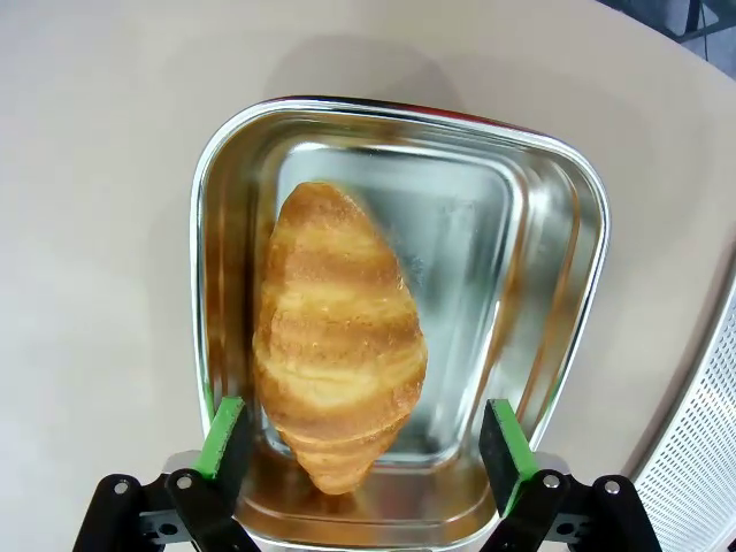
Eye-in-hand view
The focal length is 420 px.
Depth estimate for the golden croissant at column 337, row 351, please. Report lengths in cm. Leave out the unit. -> 13.9
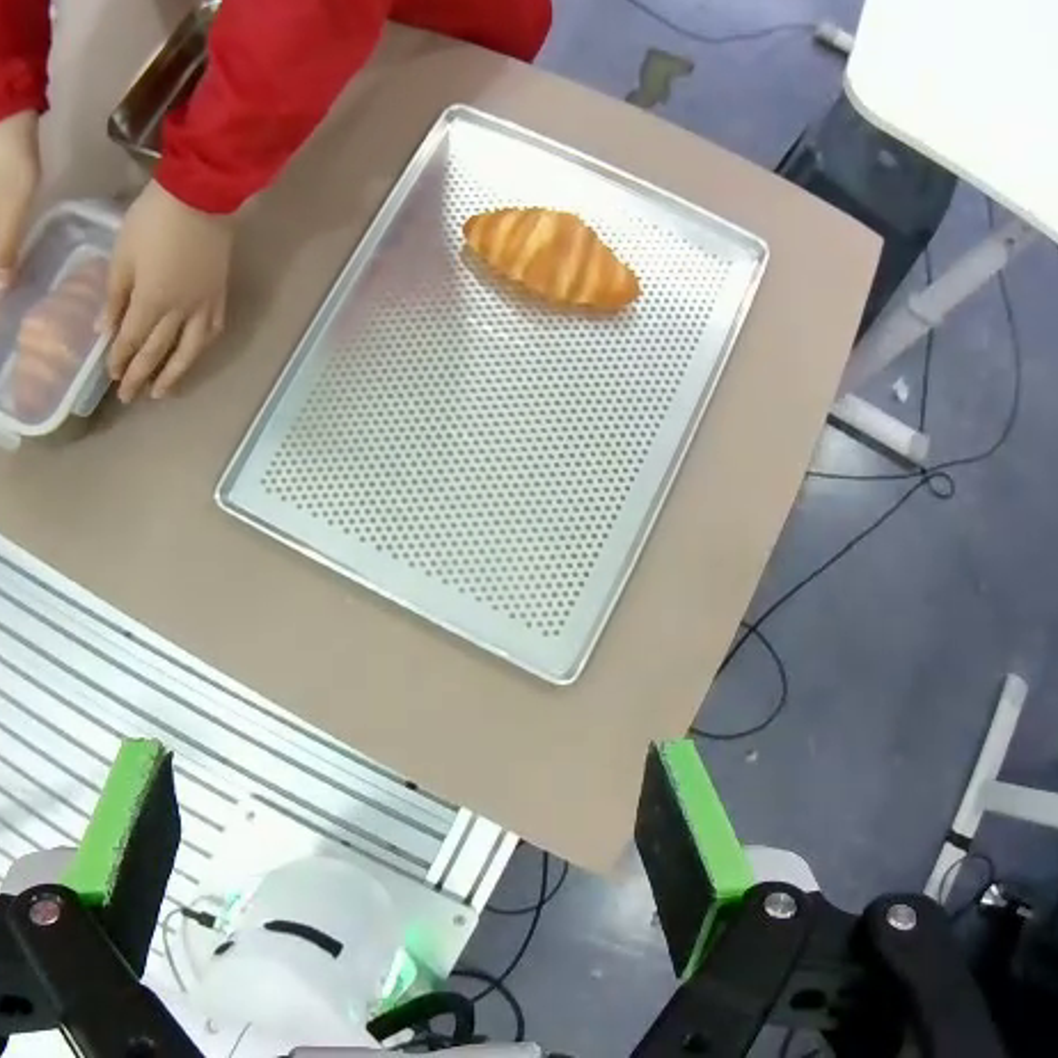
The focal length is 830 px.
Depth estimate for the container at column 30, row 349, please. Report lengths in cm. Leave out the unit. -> 63.8
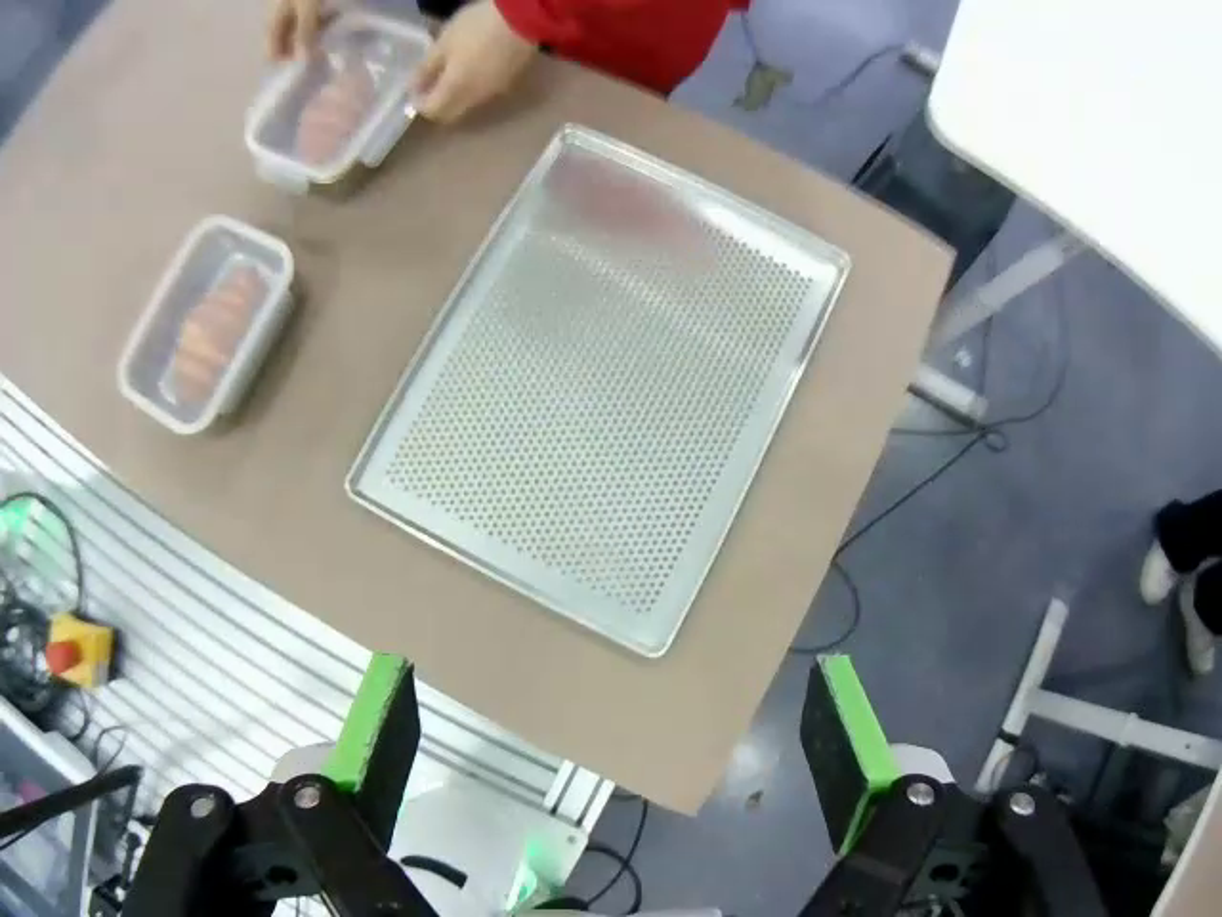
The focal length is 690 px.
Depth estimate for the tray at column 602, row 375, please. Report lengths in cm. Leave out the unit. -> 59.7
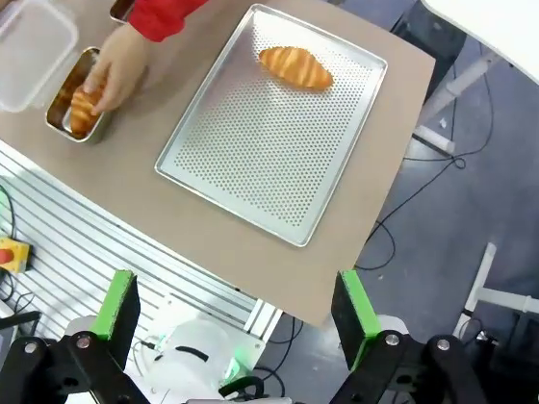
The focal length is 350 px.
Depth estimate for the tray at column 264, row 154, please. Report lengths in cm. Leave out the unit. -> 62.8
